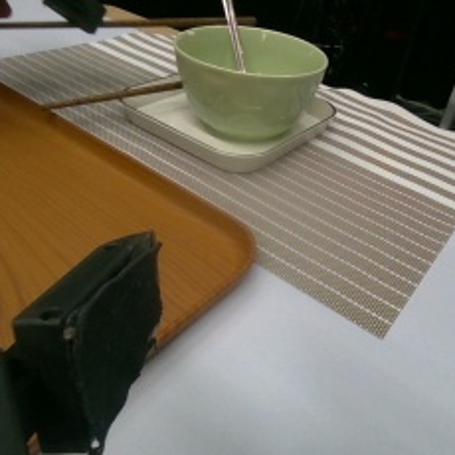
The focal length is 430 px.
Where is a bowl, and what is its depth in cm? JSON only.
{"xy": [248, 103], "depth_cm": 31.2}
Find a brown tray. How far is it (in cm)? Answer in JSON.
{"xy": [0, 192], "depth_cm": 26.2}
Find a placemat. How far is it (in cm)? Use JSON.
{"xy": [353, 208], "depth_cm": 30.6}
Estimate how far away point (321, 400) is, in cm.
18.9
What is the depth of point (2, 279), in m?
0.211
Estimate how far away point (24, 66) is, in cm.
42.1
